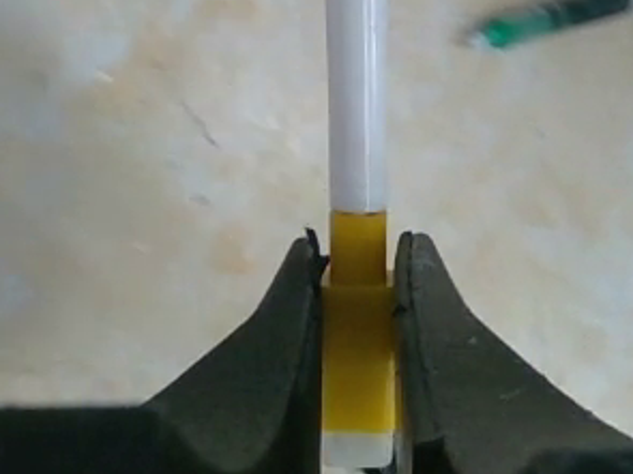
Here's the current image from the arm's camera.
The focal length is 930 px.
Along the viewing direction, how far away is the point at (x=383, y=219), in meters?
It's about 0.140 meters away.
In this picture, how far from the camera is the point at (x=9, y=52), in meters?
I'd say 0.199 meters.
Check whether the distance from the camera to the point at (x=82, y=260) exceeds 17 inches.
No
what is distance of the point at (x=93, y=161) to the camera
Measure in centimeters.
21.2 centimeters.
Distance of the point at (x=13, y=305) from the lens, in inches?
Depth: 8.2 inches.
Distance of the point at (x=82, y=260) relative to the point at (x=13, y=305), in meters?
Close to 0.017 meters.
